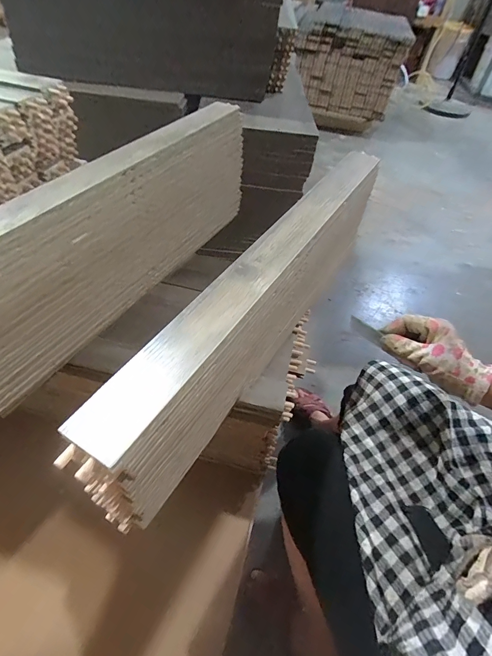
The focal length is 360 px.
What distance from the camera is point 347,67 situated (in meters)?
1.875

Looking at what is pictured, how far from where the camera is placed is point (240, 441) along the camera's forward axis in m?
0.741

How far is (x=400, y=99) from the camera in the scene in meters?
2.349

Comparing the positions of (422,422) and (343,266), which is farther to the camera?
(343,266)

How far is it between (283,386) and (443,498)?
0.908 ft

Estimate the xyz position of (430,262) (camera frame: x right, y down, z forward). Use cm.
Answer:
(77.2, -27.4, 149.5)

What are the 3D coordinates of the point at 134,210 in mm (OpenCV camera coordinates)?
(-176, -184, 562)

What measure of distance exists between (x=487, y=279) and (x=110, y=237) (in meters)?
1.435

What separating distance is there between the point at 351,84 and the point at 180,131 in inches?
72.53

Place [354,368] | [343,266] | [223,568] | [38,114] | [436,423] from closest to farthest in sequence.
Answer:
1. [436,423]
2. [38,114]
3. [223,568]
4. [354,368]
5. [343,266]

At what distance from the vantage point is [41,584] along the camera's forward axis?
24.12 inches

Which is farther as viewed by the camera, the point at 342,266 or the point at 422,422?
the point at 342,266

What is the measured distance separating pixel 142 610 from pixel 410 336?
2.068ft

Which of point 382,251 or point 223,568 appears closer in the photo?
point 223,568

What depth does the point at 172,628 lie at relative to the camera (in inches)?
23.82

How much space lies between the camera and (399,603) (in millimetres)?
370

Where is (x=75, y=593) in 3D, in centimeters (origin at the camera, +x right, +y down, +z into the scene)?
(-29.2, 45.6, 61.2)

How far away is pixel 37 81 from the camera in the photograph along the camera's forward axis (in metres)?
0.565

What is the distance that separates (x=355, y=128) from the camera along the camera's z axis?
211.9 cm

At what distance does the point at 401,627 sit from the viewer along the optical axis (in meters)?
0.297

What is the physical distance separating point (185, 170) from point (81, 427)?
1.662ft

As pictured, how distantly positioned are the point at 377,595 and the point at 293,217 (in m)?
0.456

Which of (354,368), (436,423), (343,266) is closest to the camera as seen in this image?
(436,423)
